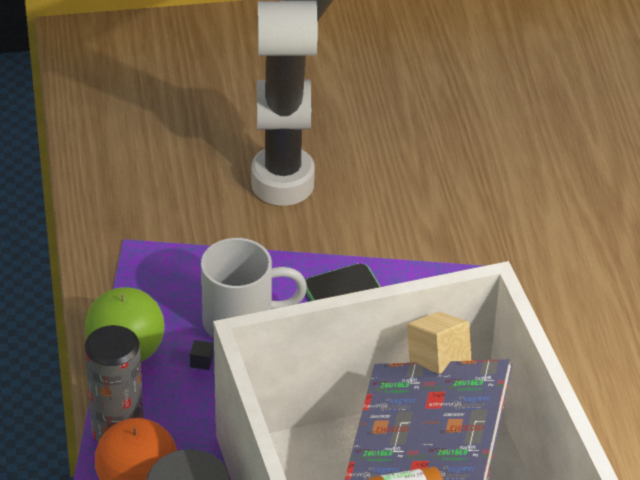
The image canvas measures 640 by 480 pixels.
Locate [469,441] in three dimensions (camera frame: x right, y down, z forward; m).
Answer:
(0.139, 0.187, 2.049)

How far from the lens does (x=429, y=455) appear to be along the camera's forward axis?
2058 millimetres

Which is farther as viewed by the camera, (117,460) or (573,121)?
(573,121)

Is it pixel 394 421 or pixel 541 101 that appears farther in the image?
pixel 541 101

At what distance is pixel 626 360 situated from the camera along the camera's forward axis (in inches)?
91.10

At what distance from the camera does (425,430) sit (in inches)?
81.82

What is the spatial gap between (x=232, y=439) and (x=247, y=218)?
388 millimetres

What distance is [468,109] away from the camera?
2.59m

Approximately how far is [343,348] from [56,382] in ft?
4.47

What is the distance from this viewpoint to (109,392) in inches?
84.46

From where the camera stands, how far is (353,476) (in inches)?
81.87

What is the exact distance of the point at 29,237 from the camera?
368.1 centimetres

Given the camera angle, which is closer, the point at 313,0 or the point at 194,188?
the point at 313,0

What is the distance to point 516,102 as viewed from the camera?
8.533 feet

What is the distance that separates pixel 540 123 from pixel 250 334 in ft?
1.99

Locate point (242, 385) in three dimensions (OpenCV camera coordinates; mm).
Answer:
(-72, 135, 2050)

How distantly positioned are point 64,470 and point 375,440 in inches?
51.97
